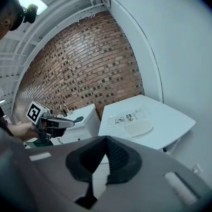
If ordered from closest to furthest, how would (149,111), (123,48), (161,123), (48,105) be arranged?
(161,123), (149,111), (123,48), (48,105)

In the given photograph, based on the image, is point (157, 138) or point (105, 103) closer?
point (157, 138)

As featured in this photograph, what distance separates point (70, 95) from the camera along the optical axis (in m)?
1.015

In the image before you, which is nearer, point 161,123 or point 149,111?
point 161,123

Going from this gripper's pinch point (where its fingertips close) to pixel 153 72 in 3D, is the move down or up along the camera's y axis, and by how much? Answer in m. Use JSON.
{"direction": "up", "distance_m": 0.396}

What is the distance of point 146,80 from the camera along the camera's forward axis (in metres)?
0.718

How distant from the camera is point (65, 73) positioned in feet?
2.907

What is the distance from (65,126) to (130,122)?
393mm

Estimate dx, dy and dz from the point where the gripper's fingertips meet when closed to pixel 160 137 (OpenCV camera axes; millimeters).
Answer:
(267, 102, 116)

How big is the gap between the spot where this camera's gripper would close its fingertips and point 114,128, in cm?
34.7

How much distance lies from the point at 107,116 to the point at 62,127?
1.477 ft

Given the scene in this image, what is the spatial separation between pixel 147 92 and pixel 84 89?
959mm

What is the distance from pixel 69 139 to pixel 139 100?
106.6cm

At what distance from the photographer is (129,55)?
0.734 metres

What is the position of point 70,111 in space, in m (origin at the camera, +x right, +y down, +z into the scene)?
(-0.671, 0.098, 1.085)

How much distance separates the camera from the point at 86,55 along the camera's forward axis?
77.6 cm

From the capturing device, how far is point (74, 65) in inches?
32.96

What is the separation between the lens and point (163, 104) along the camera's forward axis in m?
0.433

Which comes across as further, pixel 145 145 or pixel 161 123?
pixel 161 123

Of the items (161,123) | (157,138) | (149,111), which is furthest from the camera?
(149,111)

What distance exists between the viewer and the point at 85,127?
2.091ft

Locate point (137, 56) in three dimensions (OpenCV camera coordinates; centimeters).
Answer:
(42.9, -67.4, 66.1)

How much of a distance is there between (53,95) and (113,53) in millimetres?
1311

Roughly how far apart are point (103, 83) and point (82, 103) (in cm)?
49.0

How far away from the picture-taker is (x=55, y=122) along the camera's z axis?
203mm

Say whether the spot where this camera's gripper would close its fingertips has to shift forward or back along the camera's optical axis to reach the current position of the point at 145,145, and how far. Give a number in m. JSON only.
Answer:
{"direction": "forward", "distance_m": 0.124}

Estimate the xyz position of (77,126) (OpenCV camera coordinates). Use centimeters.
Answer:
(-29.4, 20.8, 60.4)
